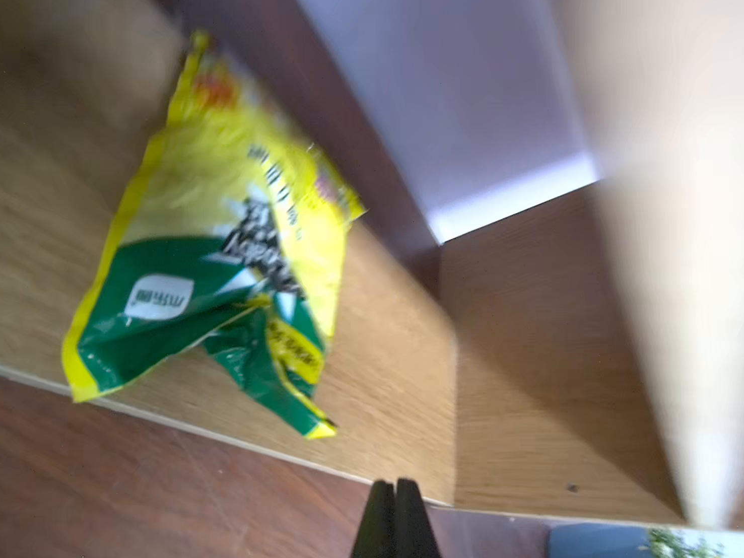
**Fingertips to the larger yellow-green bag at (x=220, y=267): how far?**
approximately 83 mm

